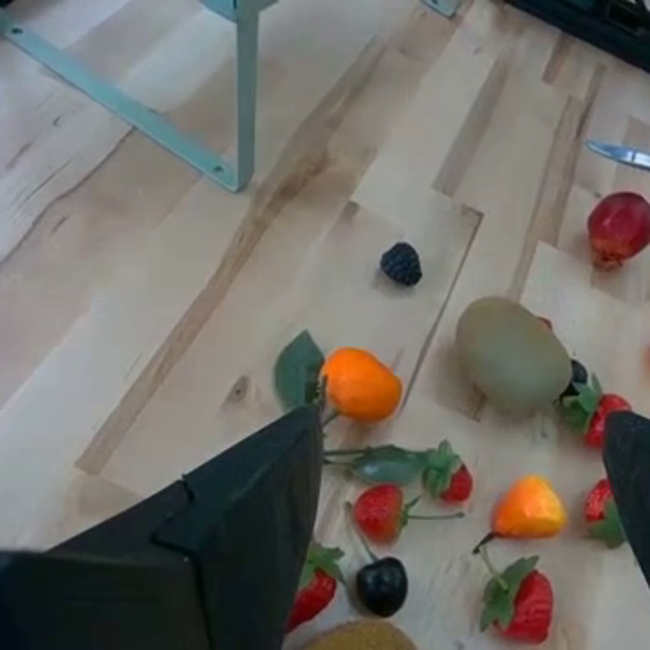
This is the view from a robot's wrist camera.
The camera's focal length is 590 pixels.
[request] Suppose the image were accidentally flipped top-to-bottom. On which side of centre would the fruit at [622, 217] then be, right or left?
(A) left
(B) right
[reply] (B)
[request] If the camera had to face the fruit at [622, 217] squarely, which way would it rotate, right or left?
(A) right
(B) left
[reply] (A)
